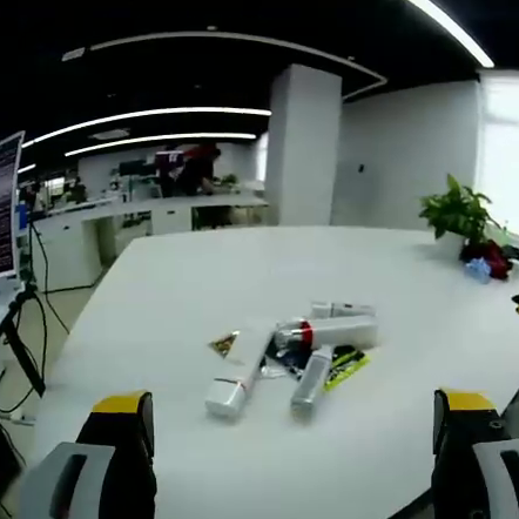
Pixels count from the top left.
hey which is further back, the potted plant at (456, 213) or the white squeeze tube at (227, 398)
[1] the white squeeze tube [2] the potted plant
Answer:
2
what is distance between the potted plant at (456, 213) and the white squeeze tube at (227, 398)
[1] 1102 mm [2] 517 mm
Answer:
1
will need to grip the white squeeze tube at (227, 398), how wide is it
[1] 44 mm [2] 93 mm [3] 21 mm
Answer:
1
